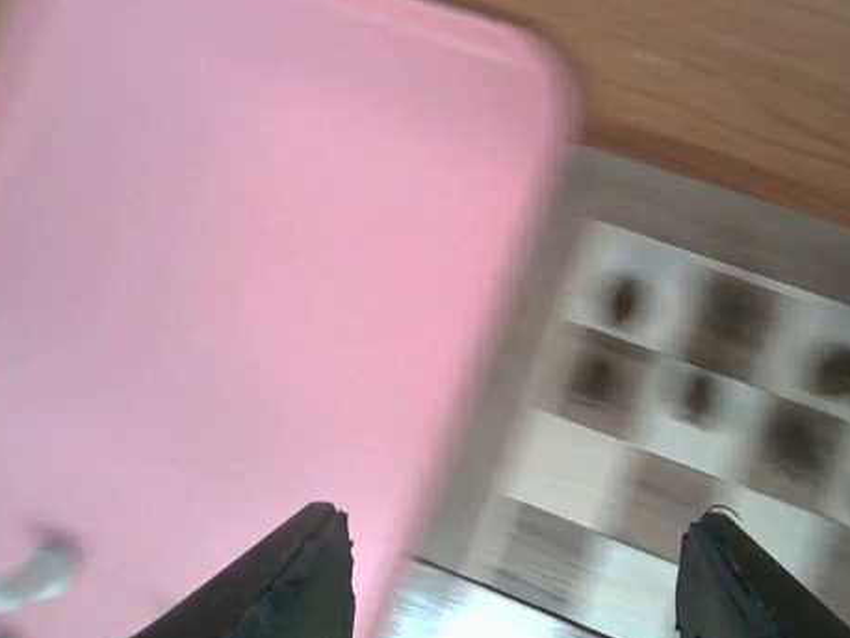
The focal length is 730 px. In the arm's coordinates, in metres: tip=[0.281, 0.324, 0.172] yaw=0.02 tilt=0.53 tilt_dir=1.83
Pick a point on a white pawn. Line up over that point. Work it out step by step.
White pawn: pixel (43, 577)
Going straight down, the gripper lands at: (583, 430)
Gap right in the picture ≈ -0.205 m
Gap up in the picture ≈ -0.063 m
Picture right, in the arm's axes = (cos(yaw), sin(yaw)) = (cos(0.02), sin(0.02)) = (1.000, 0.020)
Picture up, in the arm's axes = (-sin(yaw), cos(yaw)) = (-0.020, 1.000)
Move = gap right × picture right + gap up × picture up = -0.205 × (1.000, 0.020) + (-0.063) × (-0.020, 1.000) = (-0.204, -0.067) m
Goal = tip + move = (0.281, 0.324) + (-0.204, -0.067) = (0.077, 0.257) m
Length of the move = √((-0.204)² + (-0.067)²) = 0.215 m
Lined up to begin with (within 0.02 m)? 0.215 ≥ 0.02, so no
